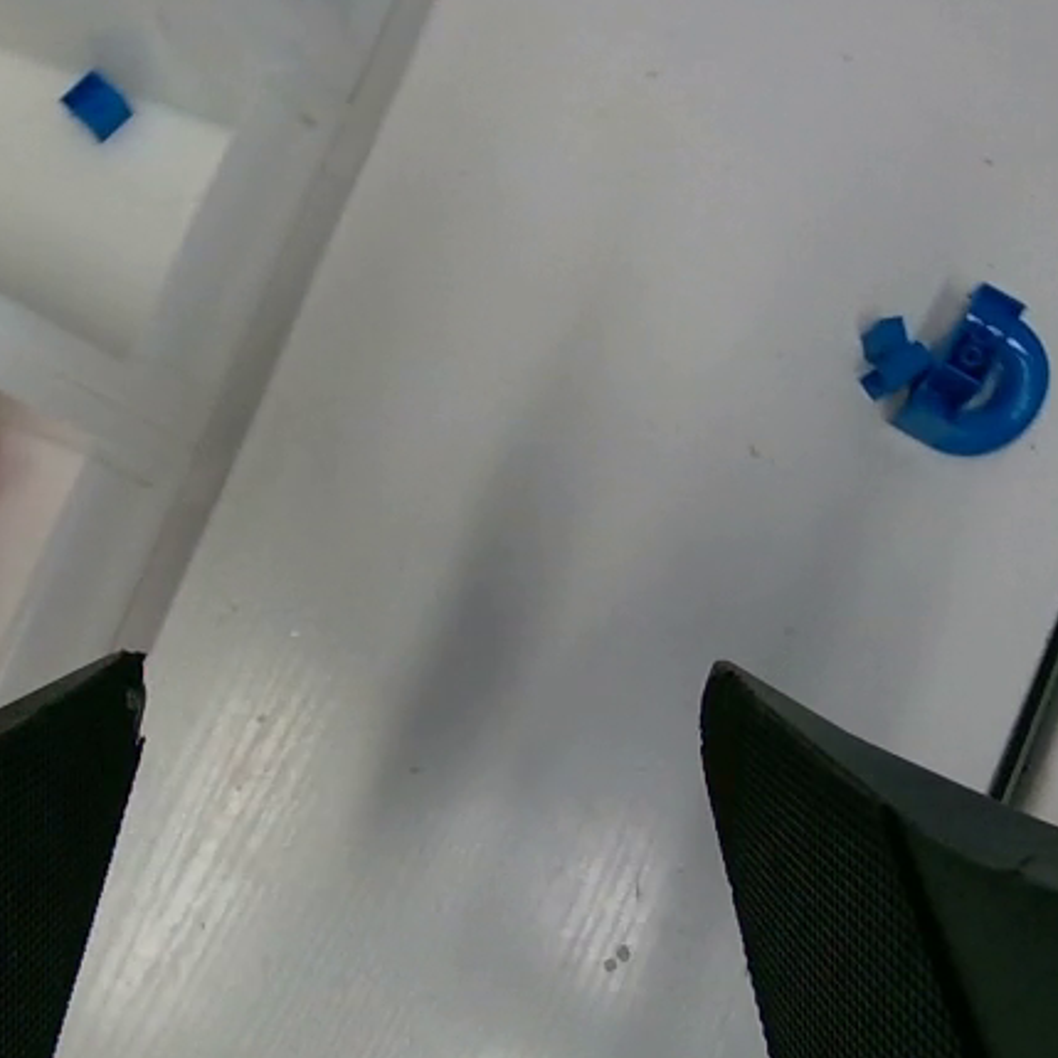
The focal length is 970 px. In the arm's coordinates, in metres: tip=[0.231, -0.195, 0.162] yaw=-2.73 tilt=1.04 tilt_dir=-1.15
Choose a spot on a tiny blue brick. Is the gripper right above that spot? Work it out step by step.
Tiny blue brick: pixel (97, 104)
Going straight down, the gripper lands at: (449, 700)
Offset right in the picture: about -0.119 m
Offset up in the picture: about 0.194 m
Picture right, in the arm's axes = (cos(yaw), sin(yaw)) = (cos(-2.73), sin(-2.73)) = (-0.916, -0.400)
Picture up, in the arm's axes = (-sin(yaw), cos(yaw)) = (0.400, -0.916)
Move = offset right * picture right + offset up * picture up = -0.119 * (-0.916, -0.400) + 0.194 * (0.400, -0.916) = (0.187, -0.130) m
Goal = tip + move = (0.231, -0.195) + (0.187, -0.130) = (0.418, -0.325) m
Distance to move = sqrt(0.187^2 + (-0.130)^2) = 0.228 m
Lined up (within 0.02 m)? 0.228 >= 0.02, so no
